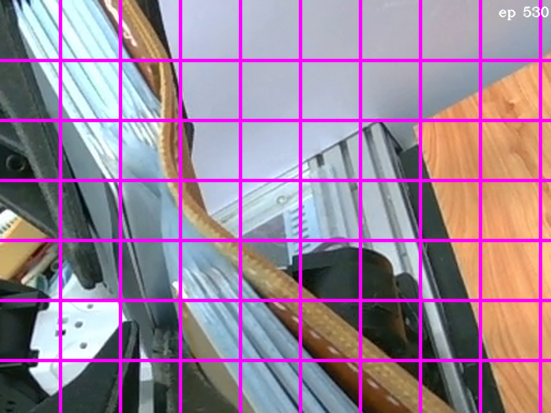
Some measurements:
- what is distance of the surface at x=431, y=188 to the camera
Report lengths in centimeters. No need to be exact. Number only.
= 66
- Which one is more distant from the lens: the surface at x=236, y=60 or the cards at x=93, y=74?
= surface at x=236, y=60
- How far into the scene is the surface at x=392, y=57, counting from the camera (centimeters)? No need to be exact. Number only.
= 69
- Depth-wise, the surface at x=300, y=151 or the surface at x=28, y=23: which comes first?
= surface at x=28, y=23
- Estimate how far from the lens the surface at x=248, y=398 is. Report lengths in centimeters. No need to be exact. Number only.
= 10
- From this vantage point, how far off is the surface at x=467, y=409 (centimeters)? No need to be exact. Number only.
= 49
